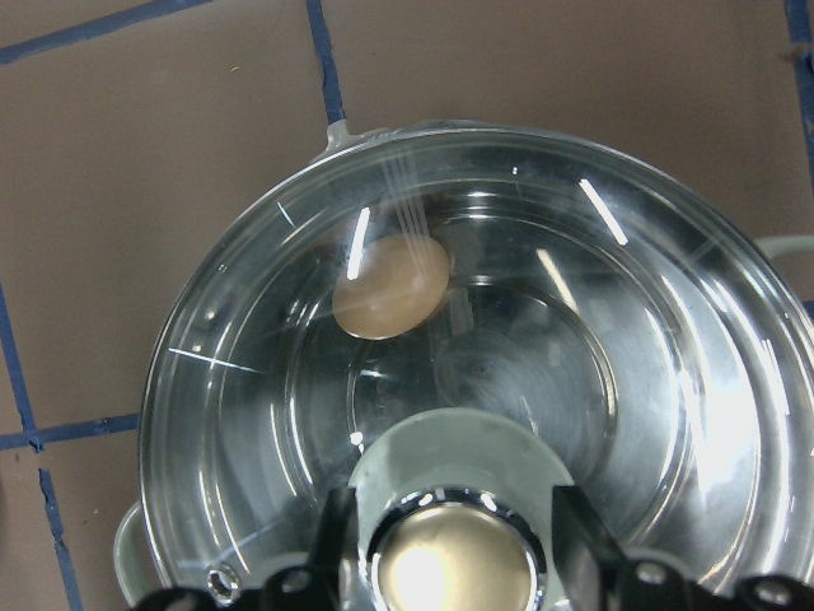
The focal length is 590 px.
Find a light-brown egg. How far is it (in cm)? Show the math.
Position in the image: (386, 298)
Endpoints: (352, 335), (432, 239)
Apparent size = √((432 − 352)² + (335 − 239)²) = 125 px
Real size ≈ 5.9 cm
Depth = focal length × real size ÷ apparent size = 590 × 5.9 ÷ 125 = 27.8 cm
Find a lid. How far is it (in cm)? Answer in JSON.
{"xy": [691, 374], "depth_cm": 24.0}
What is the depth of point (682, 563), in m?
0.244
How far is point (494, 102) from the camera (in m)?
0.318
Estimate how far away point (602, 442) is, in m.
0.284
